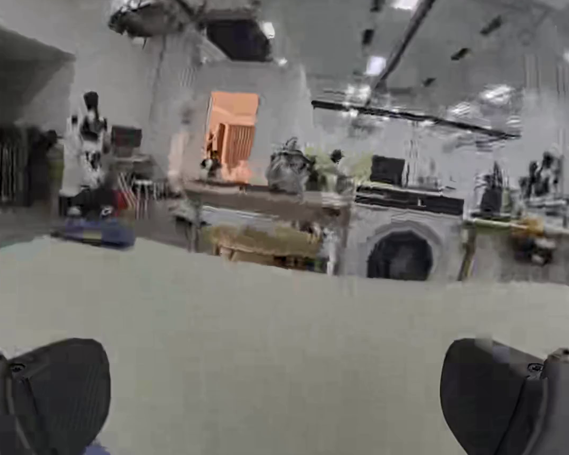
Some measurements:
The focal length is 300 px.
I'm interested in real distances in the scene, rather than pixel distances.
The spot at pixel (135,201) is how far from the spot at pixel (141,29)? 12.0 feet
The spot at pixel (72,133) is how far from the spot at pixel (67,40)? 6.5 feet
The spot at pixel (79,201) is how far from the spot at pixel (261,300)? 10.8 feet
